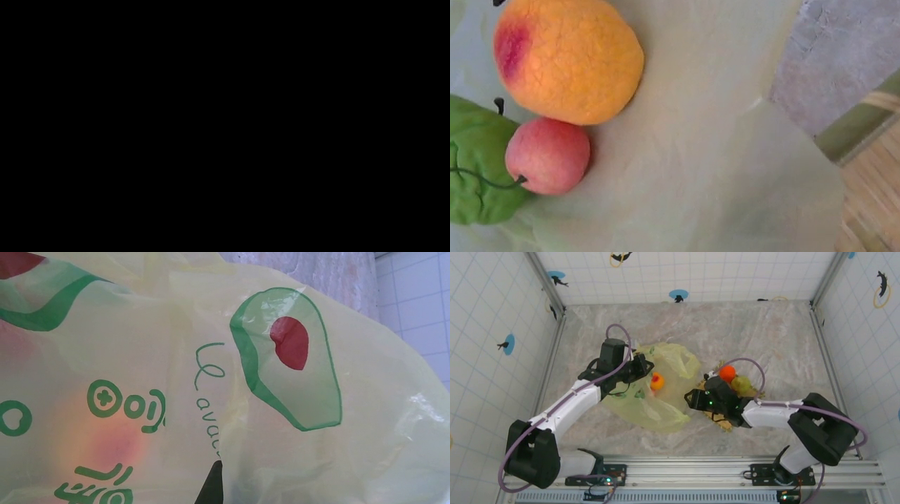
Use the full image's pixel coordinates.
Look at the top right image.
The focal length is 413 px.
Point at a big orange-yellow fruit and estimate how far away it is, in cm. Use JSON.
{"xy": [570, 53], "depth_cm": 17.2}
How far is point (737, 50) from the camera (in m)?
0.170
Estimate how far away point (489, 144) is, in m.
0.212
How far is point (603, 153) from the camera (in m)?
0.217
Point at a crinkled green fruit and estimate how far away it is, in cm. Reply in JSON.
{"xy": [454, 158], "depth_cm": 20.4}
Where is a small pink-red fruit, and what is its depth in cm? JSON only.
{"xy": [549, 156], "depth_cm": 20.1}
